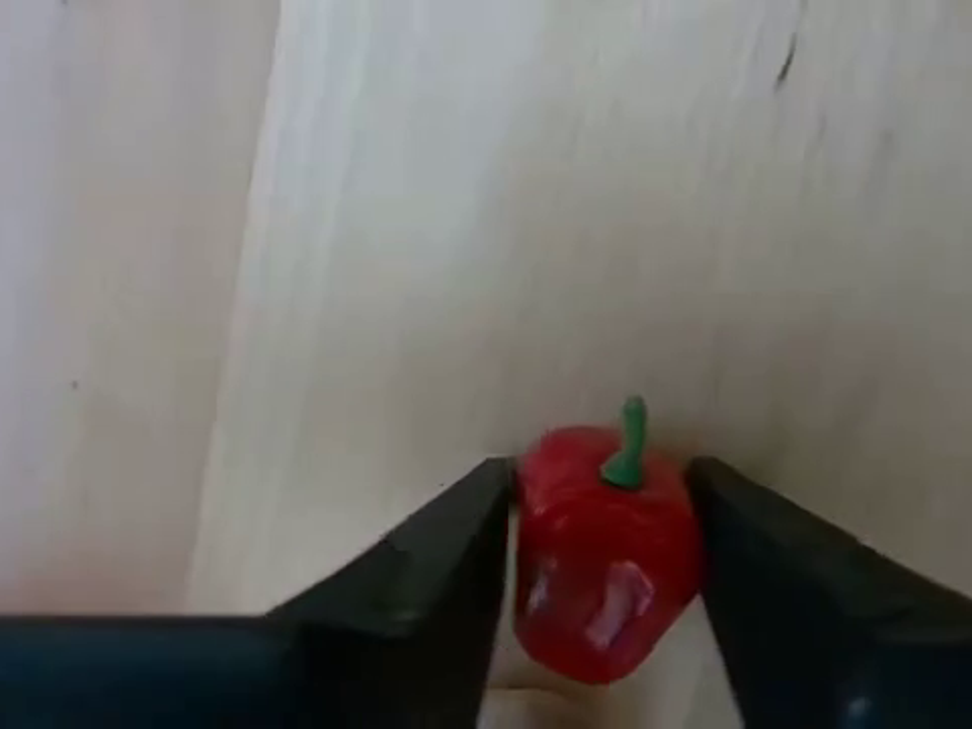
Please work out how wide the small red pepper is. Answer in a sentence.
The real-world width of the small red pepper is close to 2.5 centimetres.
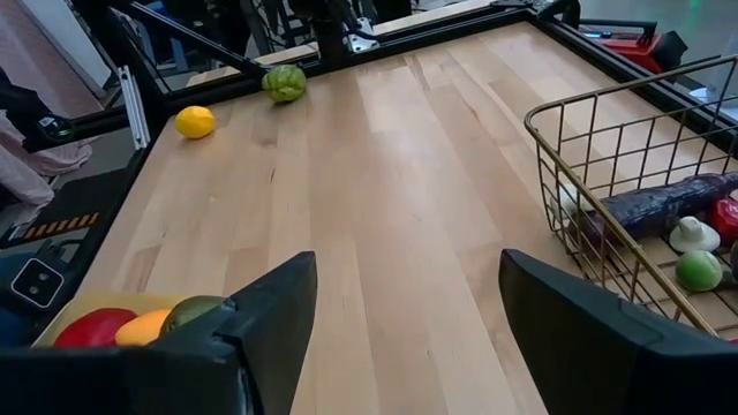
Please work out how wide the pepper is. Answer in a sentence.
The real-world width of the pepper is close to 7.5 centimetres.
